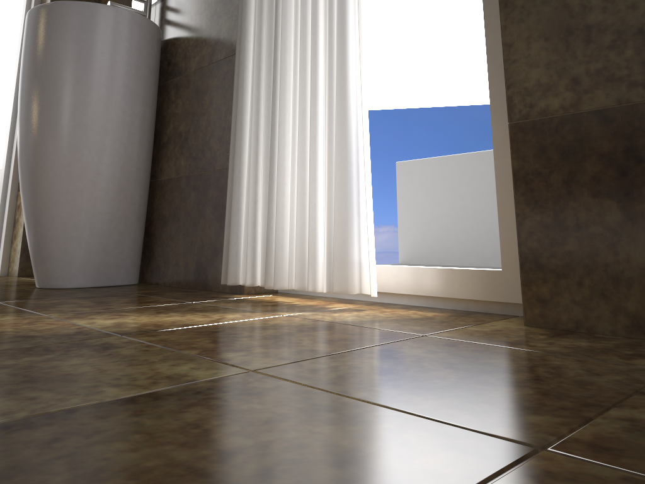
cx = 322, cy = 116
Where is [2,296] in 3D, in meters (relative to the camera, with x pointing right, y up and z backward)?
(-0.85, -0.48, -1.45)

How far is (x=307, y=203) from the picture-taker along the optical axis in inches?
51.4

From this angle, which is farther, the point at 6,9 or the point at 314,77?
the point at 6,9

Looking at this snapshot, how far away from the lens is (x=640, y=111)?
857mm

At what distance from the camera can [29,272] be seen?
2.26 metres

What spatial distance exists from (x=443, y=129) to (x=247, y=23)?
570 inches

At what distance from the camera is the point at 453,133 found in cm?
1552

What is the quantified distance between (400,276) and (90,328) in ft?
2.18

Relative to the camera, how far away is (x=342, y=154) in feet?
4.02

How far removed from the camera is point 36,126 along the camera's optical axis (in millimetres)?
1696

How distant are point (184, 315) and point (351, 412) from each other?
694mm

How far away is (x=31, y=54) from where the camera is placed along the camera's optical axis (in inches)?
69.1

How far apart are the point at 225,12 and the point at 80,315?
3.38ft

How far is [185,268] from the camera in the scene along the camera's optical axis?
172cm

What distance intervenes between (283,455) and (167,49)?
1821mm

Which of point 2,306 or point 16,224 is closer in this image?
point 2,306

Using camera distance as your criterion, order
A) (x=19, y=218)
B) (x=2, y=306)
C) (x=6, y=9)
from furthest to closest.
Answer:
(x=6, y=9)
(x=19, y=218)
(x=2, y=306)

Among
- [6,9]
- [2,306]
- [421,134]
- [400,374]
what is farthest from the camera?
[421,134]

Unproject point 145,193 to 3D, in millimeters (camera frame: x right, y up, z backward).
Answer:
(-607, -261, -1863)

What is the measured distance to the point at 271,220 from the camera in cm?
137

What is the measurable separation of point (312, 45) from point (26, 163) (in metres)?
1.01

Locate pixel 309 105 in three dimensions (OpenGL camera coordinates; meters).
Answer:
(-0.03, 0.03, -1.37)

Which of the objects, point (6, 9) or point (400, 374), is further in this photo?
point (6, 9)
